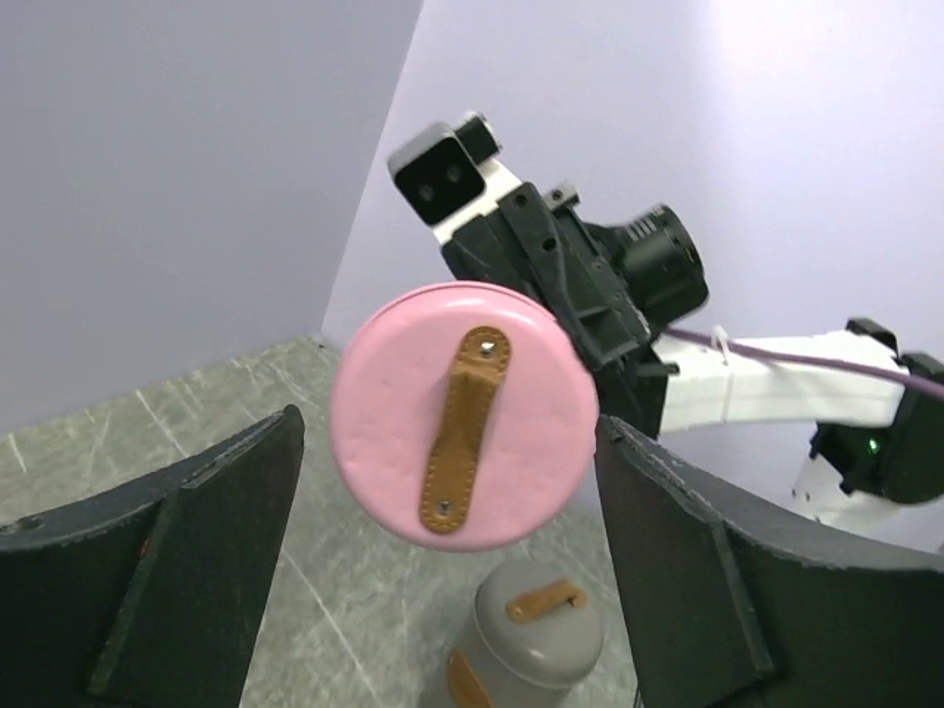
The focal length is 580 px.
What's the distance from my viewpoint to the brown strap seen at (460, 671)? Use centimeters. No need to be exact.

47

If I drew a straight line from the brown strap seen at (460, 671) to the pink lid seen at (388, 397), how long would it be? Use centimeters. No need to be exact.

35

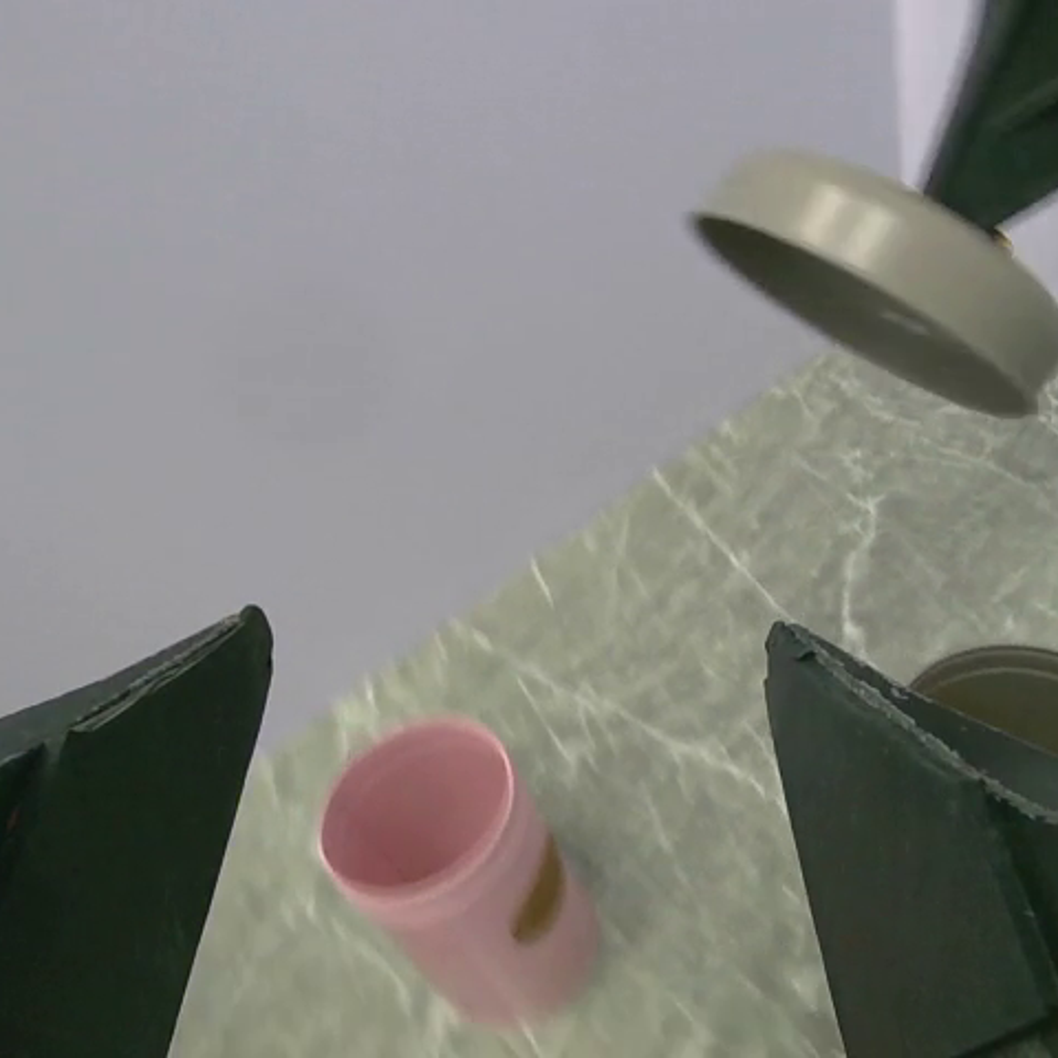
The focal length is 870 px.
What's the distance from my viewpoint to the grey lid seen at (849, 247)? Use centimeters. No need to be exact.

20

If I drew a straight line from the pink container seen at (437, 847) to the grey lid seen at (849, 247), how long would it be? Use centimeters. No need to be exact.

42

